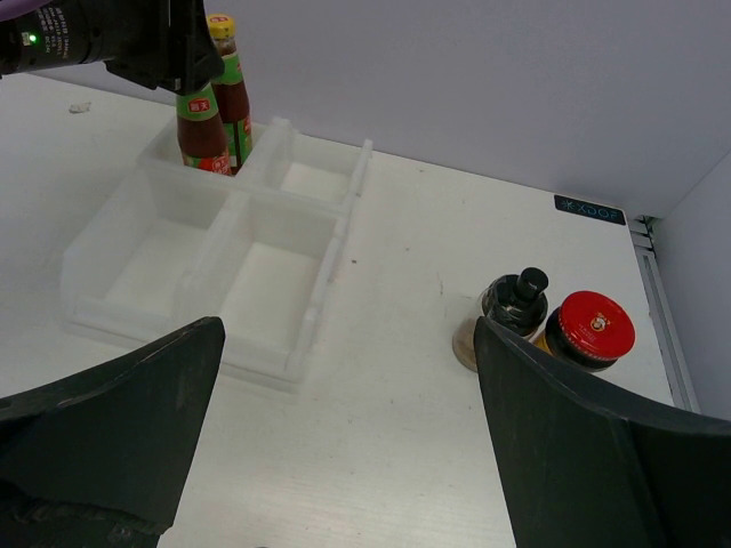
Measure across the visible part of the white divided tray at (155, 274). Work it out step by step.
True size ≈ 24.0 cm
Edge pixels: (106, 203), (331, 271)
Size in the image = √((331 − 106)² + (271 − 203)²) = 235 px
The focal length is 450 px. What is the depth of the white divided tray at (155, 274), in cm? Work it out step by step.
Distance from the camera = focal length × true size ÷ size in the image = 450 × 24.0 ÷ 235 = 46.0 cm
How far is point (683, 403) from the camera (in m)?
0.527
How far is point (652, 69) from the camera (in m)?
0.528
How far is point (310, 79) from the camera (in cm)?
60.9
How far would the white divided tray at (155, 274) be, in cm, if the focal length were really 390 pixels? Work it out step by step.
Distance from the camera = focal length × true size ÷ size in the image = 390 × 24.0 ÷ 235 = 39.8 cm
